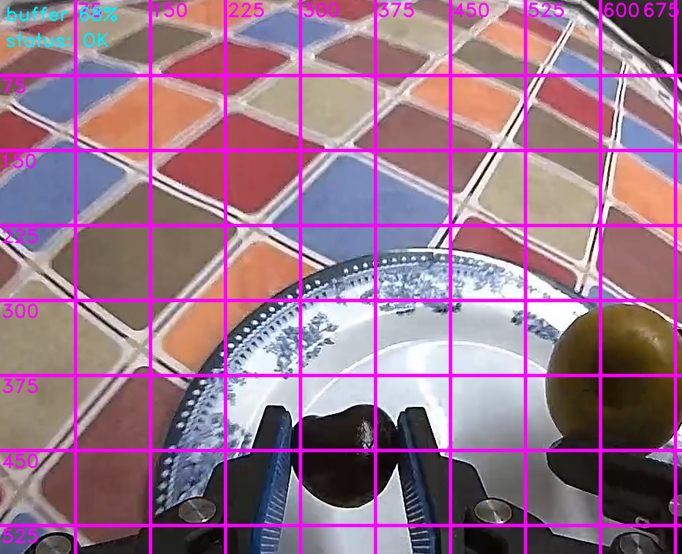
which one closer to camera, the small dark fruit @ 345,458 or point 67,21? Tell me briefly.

The small dark fruit @ 345,458 is nearer the lens.

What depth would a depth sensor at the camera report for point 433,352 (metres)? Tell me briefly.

It's about 0.189 m away.

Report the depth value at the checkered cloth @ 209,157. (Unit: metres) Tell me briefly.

Depth: 0.250 m.

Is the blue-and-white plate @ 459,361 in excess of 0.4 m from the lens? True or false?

false

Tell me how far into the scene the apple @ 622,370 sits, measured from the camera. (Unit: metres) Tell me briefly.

0.121 m, roughly.

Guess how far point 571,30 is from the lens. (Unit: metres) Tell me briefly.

Looks like 0.470 m.

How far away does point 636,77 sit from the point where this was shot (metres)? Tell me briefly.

It's 0.423 m away.

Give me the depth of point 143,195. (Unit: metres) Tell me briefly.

About 0.229 m from the camera.

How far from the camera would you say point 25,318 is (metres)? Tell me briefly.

It's about 0.180 m away.

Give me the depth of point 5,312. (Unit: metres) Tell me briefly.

0.179 m, roughly.

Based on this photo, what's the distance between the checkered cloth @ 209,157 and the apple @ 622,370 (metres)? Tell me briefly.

Roughly 0.220 m.

